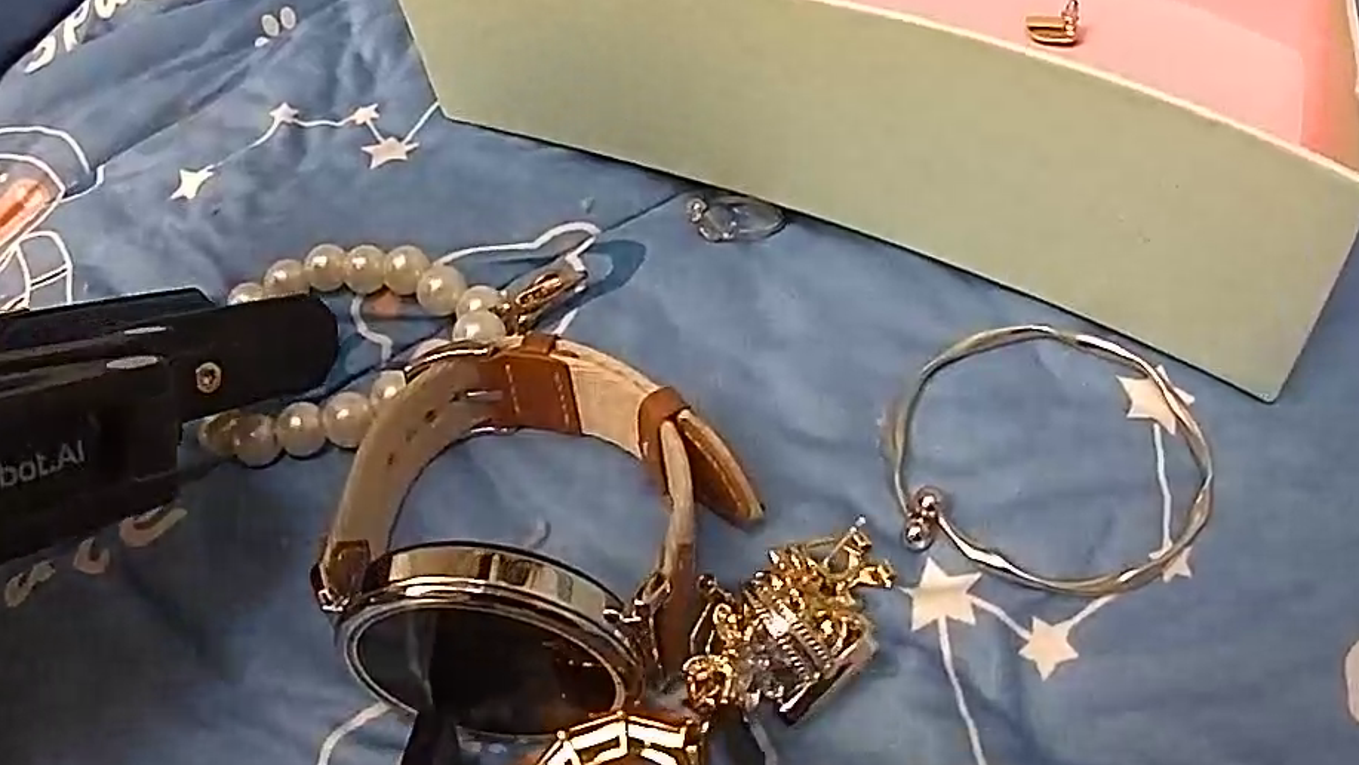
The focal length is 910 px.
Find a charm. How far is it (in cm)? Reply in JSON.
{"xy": [777, 642], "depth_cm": 11.6}
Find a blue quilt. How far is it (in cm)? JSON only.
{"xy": [1196, 736], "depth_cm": 10.0}
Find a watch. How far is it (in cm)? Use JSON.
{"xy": [504, 642], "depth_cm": 11.0}
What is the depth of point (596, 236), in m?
0.18
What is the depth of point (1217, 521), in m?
0.12
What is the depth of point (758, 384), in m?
0.15
